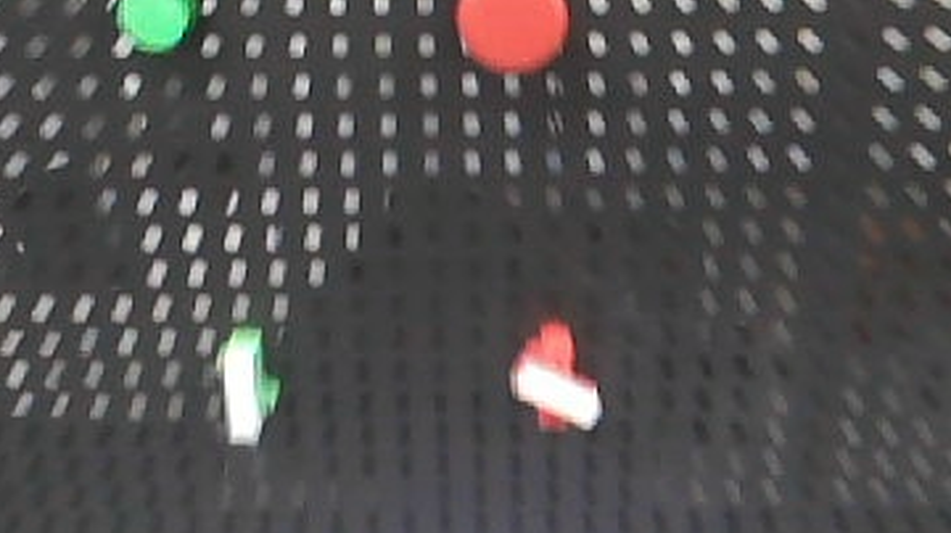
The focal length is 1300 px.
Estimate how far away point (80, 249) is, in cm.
52.2
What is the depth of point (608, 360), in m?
0.55
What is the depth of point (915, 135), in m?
0.50
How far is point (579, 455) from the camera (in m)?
0.57
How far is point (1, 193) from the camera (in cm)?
51.2
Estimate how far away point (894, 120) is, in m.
0.50
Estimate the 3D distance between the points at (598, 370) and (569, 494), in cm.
6.5
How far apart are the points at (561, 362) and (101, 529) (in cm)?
22.9
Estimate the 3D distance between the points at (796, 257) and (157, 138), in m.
0.26
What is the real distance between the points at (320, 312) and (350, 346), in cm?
1.9
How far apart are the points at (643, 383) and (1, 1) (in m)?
0.29
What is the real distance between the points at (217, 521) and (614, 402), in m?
0.19
